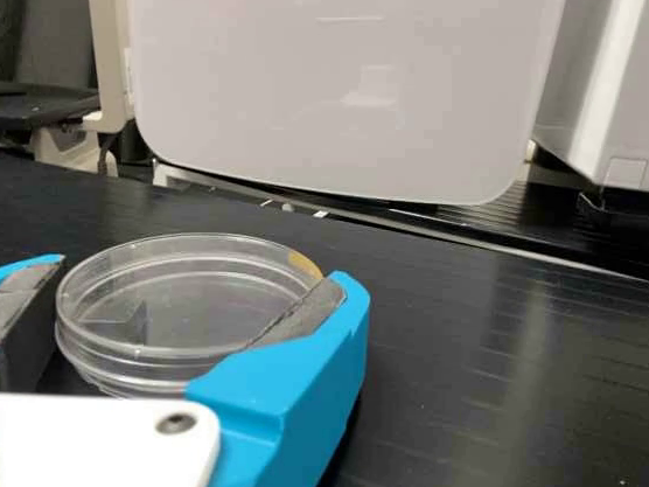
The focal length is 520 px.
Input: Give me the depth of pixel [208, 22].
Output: 329 millimeters
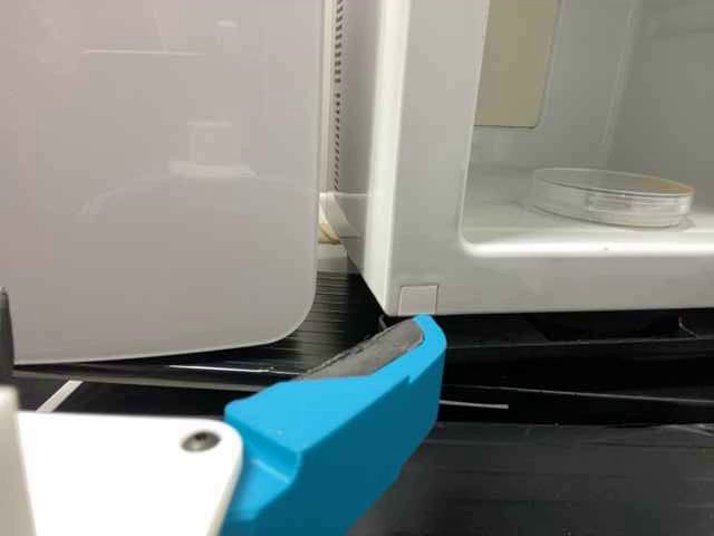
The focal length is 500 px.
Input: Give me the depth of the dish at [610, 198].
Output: 305 millimeters
